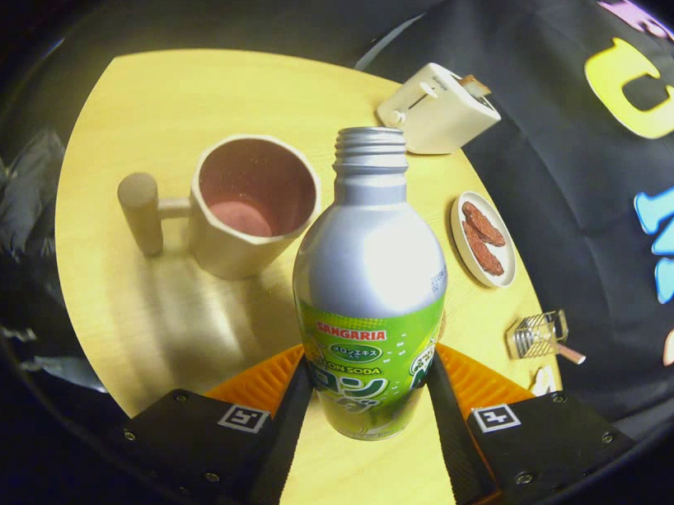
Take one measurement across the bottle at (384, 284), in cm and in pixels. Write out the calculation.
Actual size ≈ 5.6 cm
Edge pixels: (293, 271), (444, 293)
Size in the image = √((444 − 293)² + (293 − 271)²) = 153 px
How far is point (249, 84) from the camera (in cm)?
34.1
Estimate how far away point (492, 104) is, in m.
0.599
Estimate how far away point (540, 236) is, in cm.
59.9
